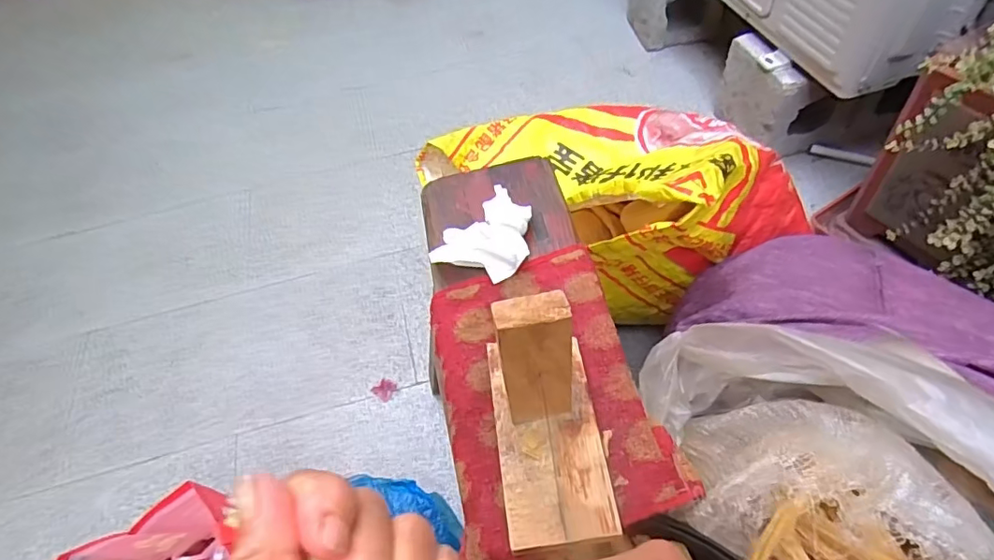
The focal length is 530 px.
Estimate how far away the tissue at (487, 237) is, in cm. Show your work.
Opposite edges: (500, 184), (442, 263)
Real span ≈ 9.0 cm
Apparent span = √((500 − 442)² + (263 − 184)²) = 98 px
Depth = focal length × real span / apparent span = 530 × 9.0 / 98 = 48.7 cm
